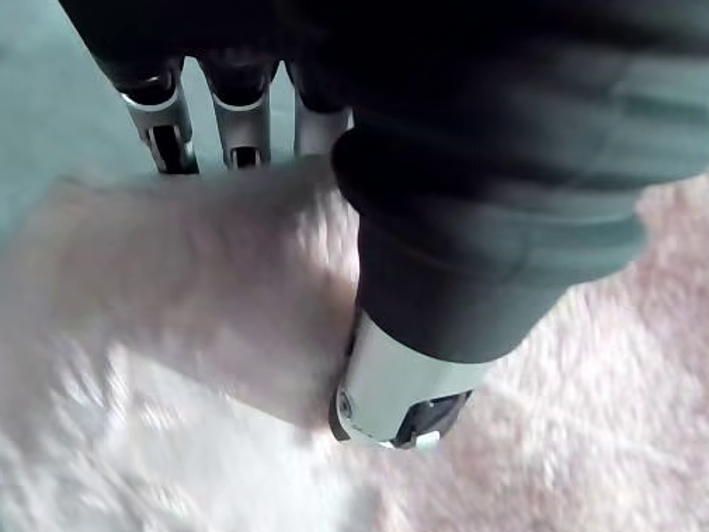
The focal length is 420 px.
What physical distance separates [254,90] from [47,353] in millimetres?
143

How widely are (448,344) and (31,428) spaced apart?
0.195 metres

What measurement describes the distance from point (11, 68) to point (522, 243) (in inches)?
6.85

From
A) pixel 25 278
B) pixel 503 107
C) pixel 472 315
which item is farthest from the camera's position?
pixel 25 278

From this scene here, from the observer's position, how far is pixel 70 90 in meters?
0.138

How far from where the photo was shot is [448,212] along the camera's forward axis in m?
0.049

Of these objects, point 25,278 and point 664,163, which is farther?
point 25,278

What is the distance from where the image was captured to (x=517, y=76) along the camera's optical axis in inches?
1.68

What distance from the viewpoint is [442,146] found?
45 mm

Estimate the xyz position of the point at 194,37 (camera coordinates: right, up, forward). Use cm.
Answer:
(-3.2, 4.6, 8.2)

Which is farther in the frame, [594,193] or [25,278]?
[25,278]

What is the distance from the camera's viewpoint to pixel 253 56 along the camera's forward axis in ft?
0.273

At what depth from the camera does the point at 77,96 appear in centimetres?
13.9

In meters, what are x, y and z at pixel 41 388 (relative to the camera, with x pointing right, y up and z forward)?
(-0.135, -0.053, 0.175)

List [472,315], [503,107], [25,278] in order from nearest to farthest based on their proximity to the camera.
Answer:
[503,107], [472,315], [25,278]

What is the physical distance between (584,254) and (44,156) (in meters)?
0.163

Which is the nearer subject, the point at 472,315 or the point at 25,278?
the point at 472,315

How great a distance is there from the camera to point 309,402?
0.420 ft

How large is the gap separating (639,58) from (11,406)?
23.7 centimetres

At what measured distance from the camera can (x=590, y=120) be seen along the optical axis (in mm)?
47

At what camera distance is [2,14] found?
13.4cm

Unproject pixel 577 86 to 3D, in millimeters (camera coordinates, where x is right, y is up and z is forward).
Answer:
(22, 18, 43)

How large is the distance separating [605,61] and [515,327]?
0.042 m
